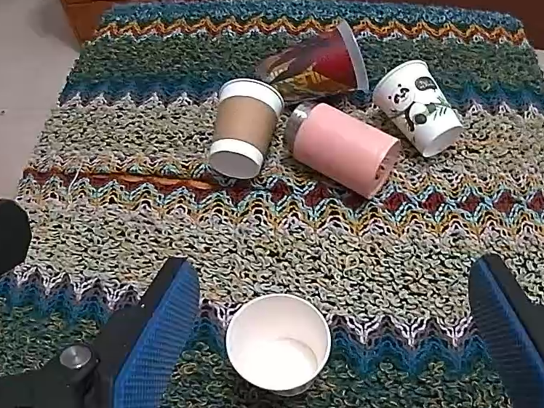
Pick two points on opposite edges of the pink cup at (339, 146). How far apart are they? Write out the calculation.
Physical size ≈ 6.4 cm
Opposite edges: (324, 176), (354, 117)
Size in pixels = sqrt((354 - 324)^2 + (176 - 117)^2) = 66 px
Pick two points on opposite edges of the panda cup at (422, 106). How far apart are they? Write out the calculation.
Physical size ≈ 6.0 cm
Opposite edges: (394, 125), (443, 93)
Size in pixels = sqrt((443 - 394)^2 + (125 - 93)^2) = 59 px
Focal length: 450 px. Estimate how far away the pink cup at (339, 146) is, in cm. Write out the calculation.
Depth = focal length * physical size / size in pixels = 450 * 6.4 / 66 = 43.6 cm
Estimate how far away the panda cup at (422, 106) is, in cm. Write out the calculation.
Depth = focal length * physical size / size in pixels = 450 * 6.0 / 59 = 45.8 cm
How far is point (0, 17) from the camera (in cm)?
174.5
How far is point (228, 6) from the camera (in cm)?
64.1
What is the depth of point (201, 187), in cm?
45.6
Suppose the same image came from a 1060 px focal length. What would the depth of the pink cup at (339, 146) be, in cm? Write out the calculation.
Depth = focal length * physical size / size in pixels = 1060 * 6.4 / 66 = 102.8 cm
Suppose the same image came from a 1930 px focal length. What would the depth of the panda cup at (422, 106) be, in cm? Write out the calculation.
Depth = focal length * physical size / size in pixels = 1930 * 6.0 / 59 = 196.3 cm
